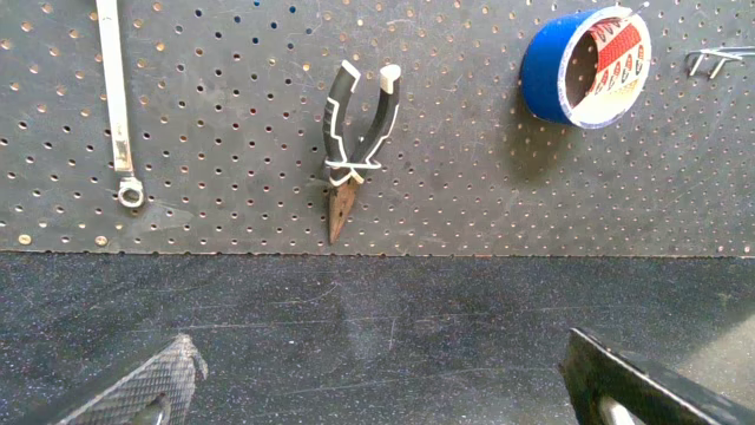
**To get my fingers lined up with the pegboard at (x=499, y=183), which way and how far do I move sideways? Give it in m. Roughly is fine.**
0.11 m right

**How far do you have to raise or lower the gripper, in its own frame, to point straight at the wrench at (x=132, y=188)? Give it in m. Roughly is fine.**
0.04 m down

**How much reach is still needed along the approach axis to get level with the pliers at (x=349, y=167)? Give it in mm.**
around 218 mm

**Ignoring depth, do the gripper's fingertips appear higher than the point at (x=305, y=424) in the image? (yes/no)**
yes

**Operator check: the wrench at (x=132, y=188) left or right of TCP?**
left

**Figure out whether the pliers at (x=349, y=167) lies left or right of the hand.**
left

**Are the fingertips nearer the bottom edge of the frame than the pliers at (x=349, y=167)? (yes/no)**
yes

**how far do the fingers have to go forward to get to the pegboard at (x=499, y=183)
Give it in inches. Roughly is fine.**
around 12 in

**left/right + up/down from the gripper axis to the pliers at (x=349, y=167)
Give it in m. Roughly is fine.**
0.03 m left and 0.03 m down

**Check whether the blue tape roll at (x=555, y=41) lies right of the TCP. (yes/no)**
yes

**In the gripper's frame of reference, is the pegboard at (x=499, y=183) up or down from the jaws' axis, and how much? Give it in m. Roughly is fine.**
0.07 m down

